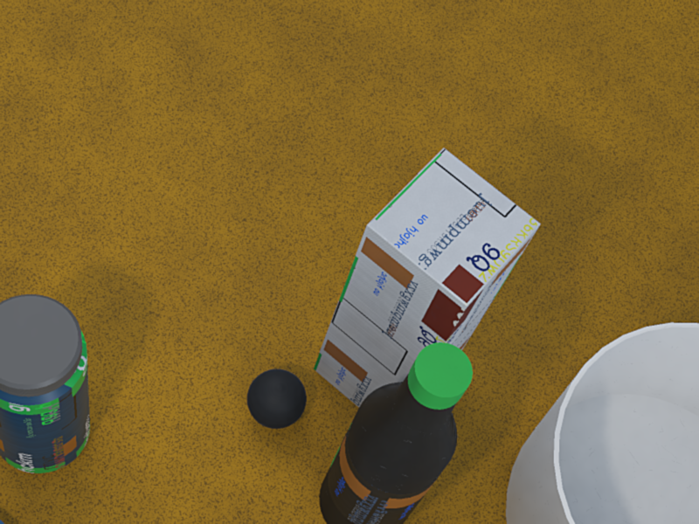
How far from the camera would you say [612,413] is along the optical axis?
89.8cm

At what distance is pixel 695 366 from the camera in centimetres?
85.8

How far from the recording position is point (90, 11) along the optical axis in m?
0.986

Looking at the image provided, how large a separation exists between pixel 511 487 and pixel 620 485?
0.082 m

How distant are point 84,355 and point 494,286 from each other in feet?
0.788

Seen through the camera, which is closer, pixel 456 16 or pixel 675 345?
pixel 675 345

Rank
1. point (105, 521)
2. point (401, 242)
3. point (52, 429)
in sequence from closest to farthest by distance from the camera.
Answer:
point (401, 242) < point (52, 429) < point (105, 521)

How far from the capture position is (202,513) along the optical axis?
0.821 metres

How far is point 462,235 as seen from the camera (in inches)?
27.65

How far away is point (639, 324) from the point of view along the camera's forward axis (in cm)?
94.0

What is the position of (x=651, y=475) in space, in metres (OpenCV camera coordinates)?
(0.210, 0.149, 0.882)

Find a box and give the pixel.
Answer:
[422, 276]

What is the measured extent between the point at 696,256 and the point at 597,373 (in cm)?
18.4

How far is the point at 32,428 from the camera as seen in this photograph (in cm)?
73.5

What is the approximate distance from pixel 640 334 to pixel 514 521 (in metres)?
0.150

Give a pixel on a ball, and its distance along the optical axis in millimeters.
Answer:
(276, 398), 825 millimeters

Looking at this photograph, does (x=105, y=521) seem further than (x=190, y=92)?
No

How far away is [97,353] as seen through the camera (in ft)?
2.819

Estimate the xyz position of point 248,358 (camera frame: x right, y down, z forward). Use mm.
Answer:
(-70, 67, 876)
